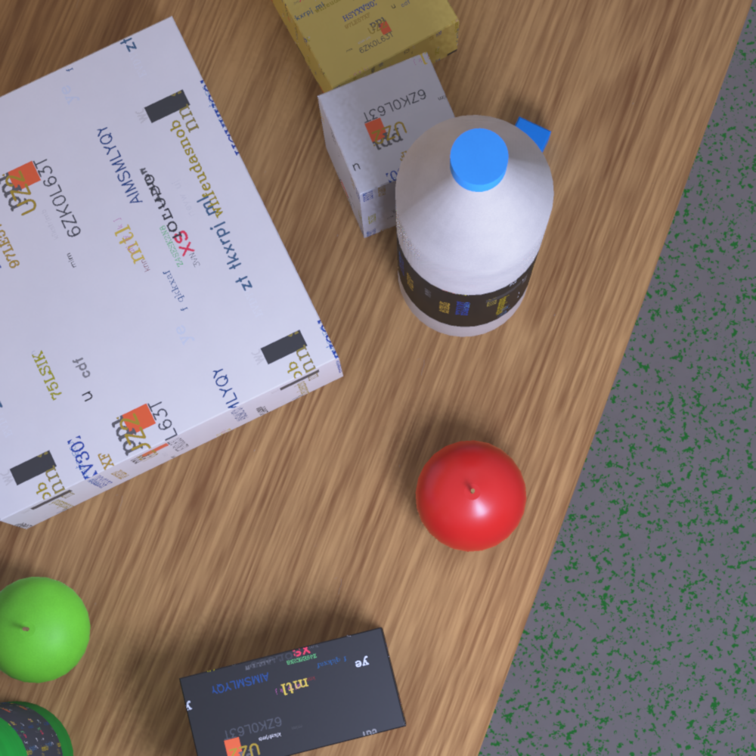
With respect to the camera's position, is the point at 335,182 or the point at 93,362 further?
the point at 335,182

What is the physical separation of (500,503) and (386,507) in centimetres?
9.5

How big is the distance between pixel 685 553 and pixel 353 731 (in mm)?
887

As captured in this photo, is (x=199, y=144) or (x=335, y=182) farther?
(x=335, y=182)

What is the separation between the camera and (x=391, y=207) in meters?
1.271

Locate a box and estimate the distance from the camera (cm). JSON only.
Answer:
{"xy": [379, 133], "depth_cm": 120.7}

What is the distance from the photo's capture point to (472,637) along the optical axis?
1290mm

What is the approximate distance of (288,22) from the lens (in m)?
1.321

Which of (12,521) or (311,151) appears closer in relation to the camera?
(12,521)

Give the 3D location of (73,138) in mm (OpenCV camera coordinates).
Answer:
(-194, -152, 1254)

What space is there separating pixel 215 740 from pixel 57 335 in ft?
0.888

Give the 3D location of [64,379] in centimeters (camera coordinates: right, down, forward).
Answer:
(-19.6, 0.1, 123.2)

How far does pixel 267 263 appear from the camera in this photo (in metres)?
1.240

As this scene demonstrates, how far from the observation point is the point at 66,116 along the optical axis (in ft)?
4.119

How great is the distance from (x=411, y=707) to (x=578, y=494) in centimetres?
78.9

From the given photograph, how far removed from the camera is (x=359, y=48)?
1.279 meters

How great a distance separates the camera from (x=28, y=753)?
114.0 cm

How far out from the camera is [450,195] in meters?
1.046
